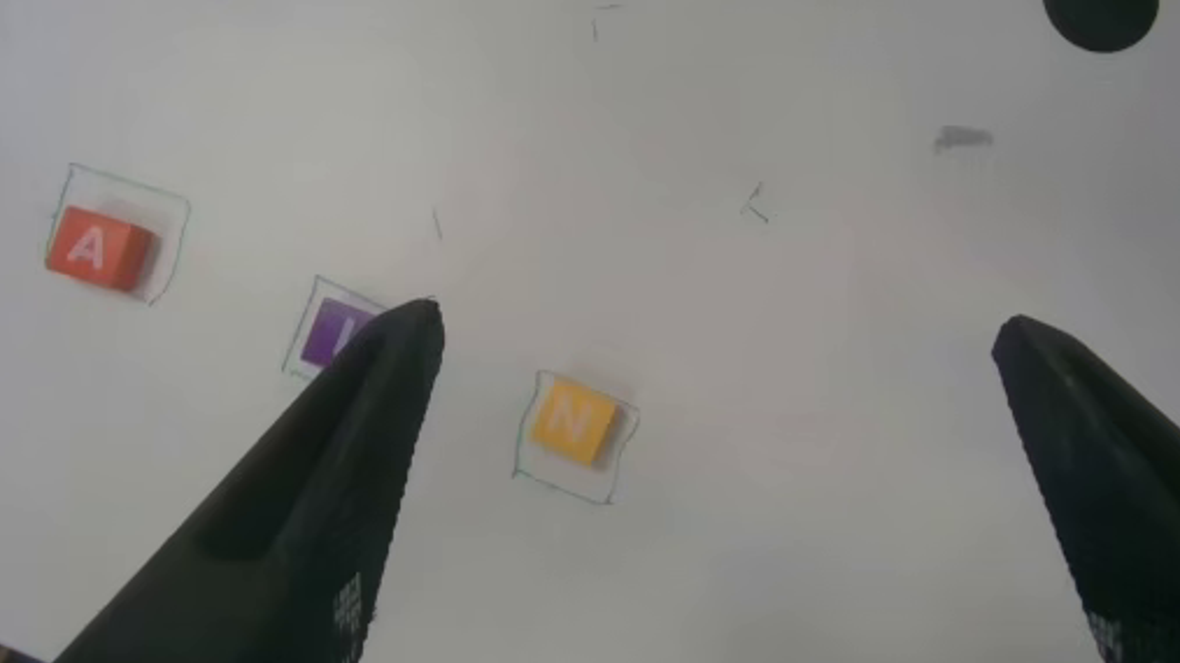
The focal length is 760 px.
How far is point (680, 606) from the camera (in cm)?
34.2
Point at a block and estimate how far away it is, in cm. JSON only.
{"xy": [98, 250], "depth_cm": 32.4}
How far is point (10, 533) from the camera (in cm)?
32.8
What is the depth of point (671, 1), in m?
0.36
